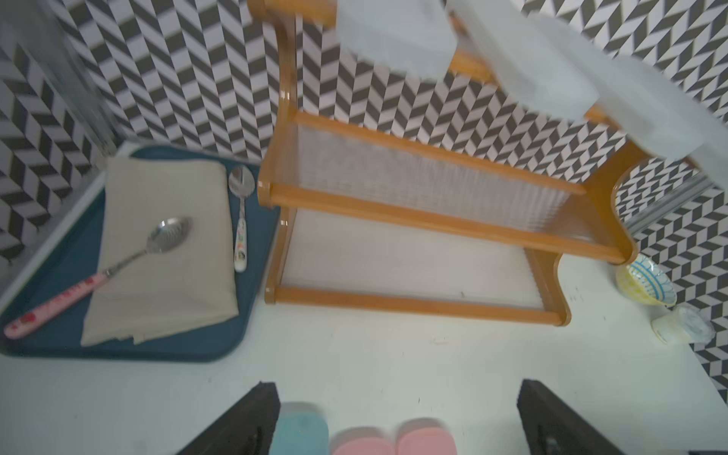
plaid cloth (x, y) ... not found
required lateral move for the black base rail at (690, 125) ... no black base rail visible
